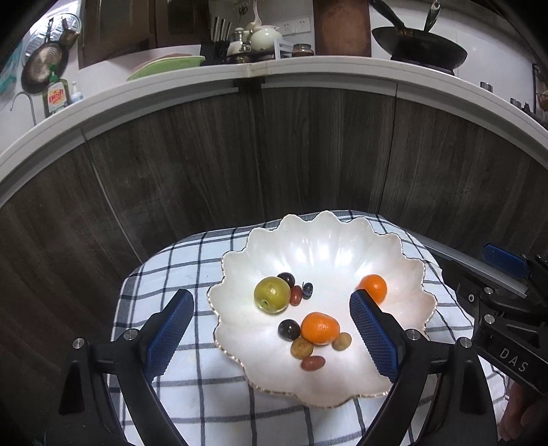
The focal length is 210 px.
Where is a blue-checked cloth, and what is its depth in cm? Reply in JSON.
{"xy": [178, 268], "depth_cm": 35.7}
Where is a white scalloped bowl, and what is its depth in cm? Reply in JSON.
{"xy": [325, 247], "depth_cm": 33.8}
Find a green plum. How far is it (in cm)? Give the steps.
Position in the image: (272, 295)
Opposite edges: (253, 292), (290, 298)
Size in the image = √((290 − 253)² + (298 − 292)²) = 37 px
Real size ≈ 4.7 cm
Depth = focal length × real size / size in the image = 210 × 4.7 / 37 = 26.7 cm
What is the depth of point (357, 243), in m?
0.321
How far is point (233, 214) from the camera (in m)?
0.639
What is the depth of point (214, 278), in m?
0.339
